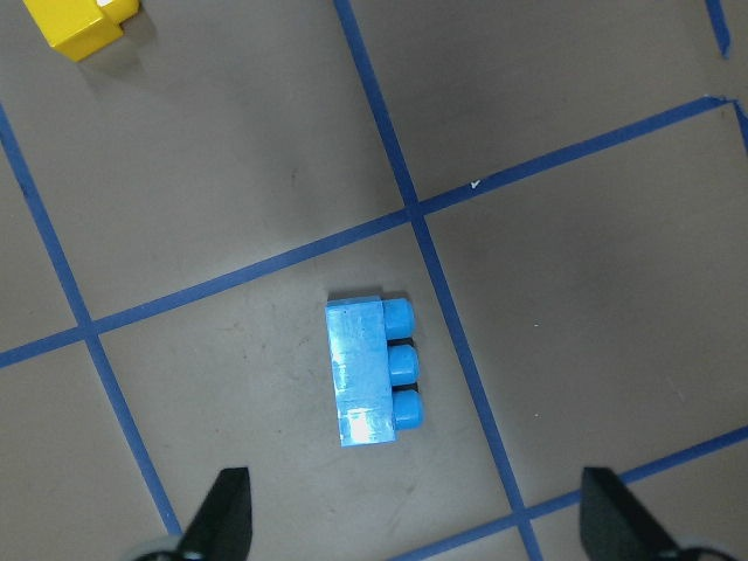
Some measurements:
Q: Range to the yellow block at (76, 28) in centimetres?
A: 32.7
Q: Range to the blue block at (367, 367) in centimetres?
A: 35.2
Q: Is the blue block at (367, 367) on the gripper's line, within 1.2 cm?
A: No
Q: the move, not forward, that aims the claw at the yellow block at (76, 28) in centimetres? Count right and up as positive.
A: (-19.6, 19.1)
